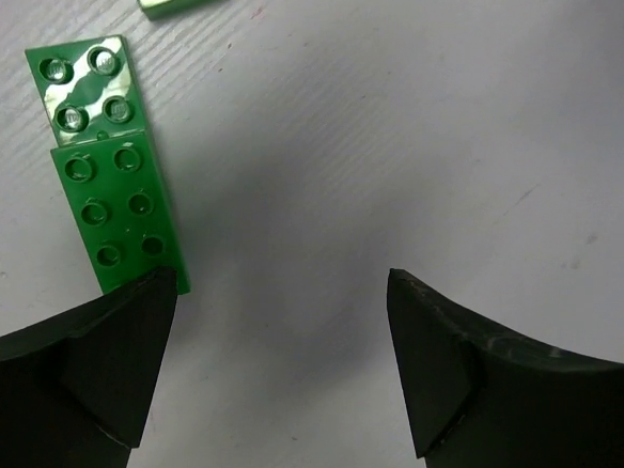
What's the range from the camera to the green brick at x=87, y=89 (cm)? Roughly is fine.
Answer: About 14 centimeters.
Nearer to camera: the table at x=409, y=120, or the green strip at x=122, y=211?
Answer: The green strip is closest.
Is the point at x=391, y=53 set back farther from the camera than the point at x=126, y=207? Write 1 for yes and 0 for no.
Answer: 1
